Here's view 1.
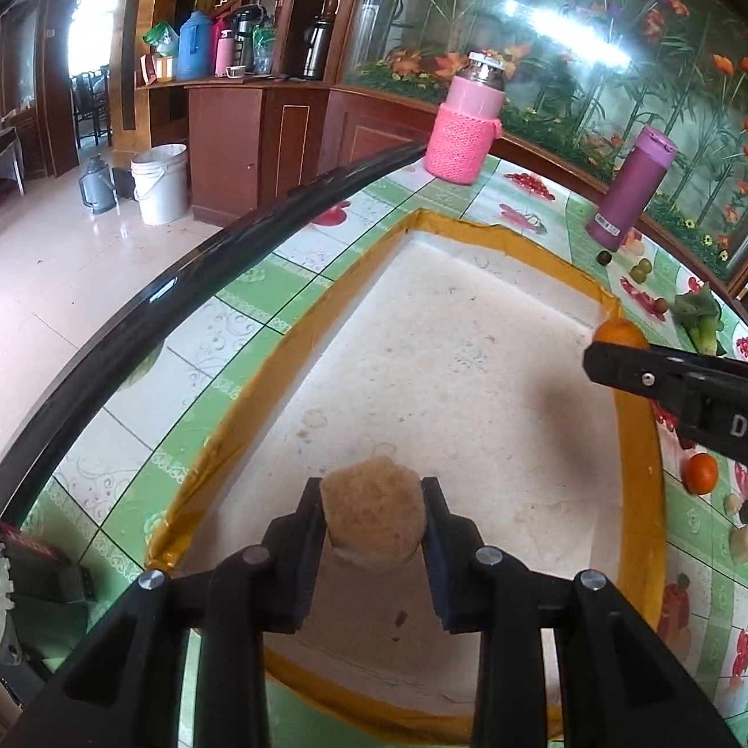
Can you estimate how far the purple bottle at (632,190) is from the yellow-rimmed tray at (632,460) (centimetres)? 43.5
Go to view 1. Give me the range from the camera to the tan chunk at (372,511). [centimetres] 9.5
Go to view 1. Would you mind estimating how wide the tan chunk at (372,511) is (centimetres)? 2.8
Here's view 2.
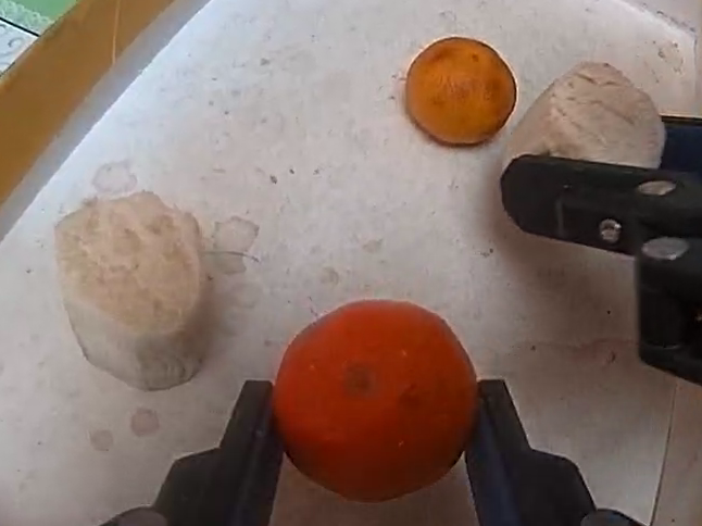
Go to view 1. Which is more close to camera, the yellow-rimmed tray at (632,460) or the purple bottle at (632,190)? yellow-rimmed tray
